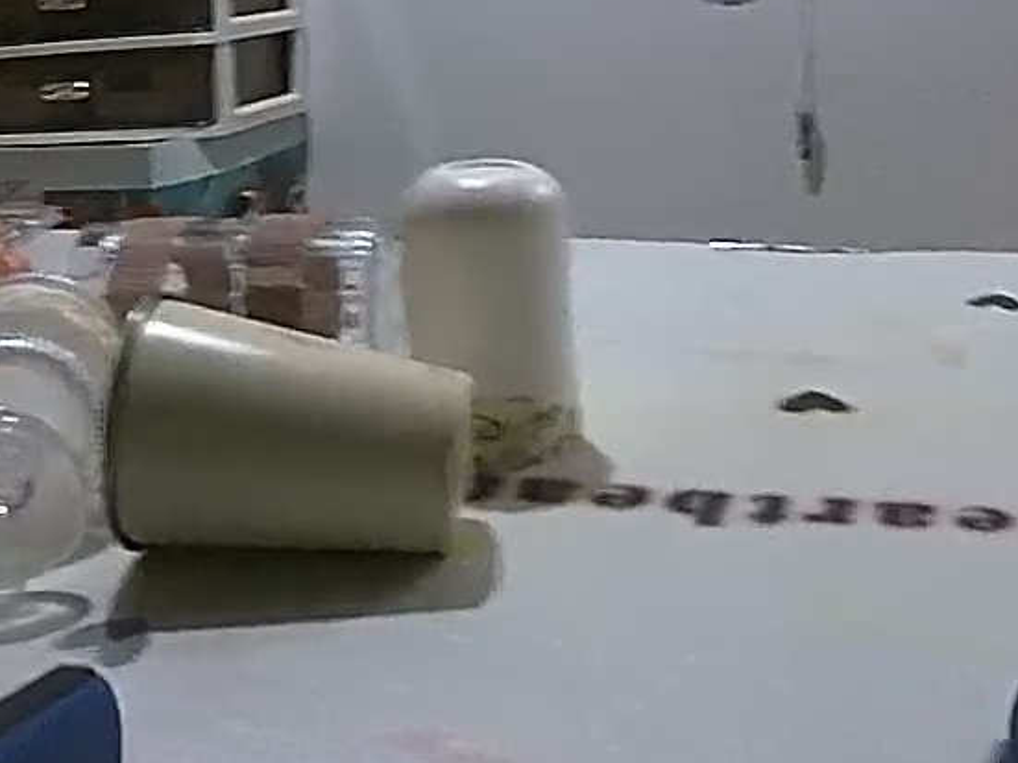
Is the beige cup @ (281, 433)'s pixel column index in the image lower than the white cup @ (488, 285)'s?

yes

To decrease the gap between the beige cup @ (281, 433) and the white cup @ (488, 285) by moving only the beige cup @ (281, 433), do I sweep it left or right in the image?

right

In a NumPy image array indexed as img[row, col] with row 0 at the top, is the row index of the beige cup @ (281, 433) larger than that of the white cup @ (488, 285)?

yes

